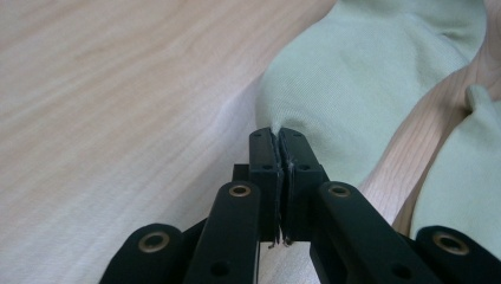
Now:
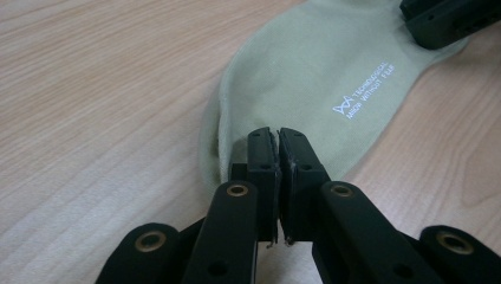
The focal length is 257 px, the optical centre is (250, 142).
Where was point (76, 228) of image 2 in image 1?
out of view
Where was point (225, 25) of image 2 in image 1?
[184, 100]
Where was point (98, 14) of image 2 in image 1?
[65, 110]
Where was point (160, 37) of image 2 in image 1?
[125, 123]
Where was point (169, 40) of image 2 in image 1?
[134, 125]
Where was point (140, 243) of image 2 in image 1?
on the gripper
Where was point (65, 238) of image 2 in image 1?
out of view
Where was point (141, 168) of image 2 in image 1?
hidden
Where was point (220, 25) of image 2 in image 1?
[180, 101]
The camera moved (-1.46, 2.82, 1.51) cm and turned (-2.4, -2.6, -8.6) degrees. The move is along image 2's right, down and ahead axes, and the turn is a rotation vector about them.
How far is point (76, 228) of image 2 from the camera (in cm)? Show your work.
In image 1: out of view, so can't triangulate
Depth ≈ 9.6 cm
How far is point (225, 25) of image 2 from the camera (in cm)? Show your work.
In image 1: (184, 100)
Lens distortion: small
Without the rotation = (184, 100) rotated by (2.4, 2.6, 8.6) degrees = (204, 81)
Disparity in y = 81 - 25 = 56 px
Pixels from centre = 81 - 142 = -61 px
Depth = (focal length * move down - pixels from centre * move ahead) / disparity = (257 * 2.82 - (-61) * 1.51) / 56 = (724.74 - (-92.11)) / 56 = 816.85 / 56 = 14.6 cm
